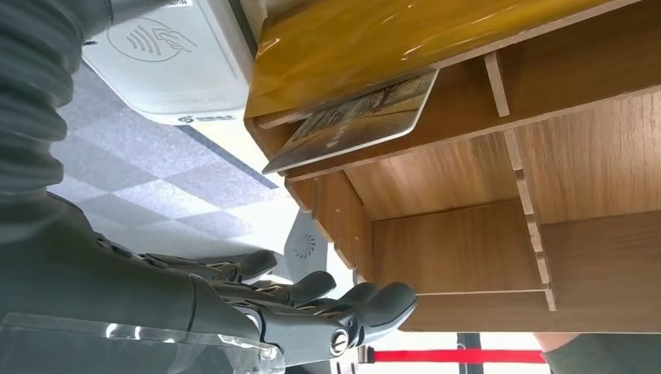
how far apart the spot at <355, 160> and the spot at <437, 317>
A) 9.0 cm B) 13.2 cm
B
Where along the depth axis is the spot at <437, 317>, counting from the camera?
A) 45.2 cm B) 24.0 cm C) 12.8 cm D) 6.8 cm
B
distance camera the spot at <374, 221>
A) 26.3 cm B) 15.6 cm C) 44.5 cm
A
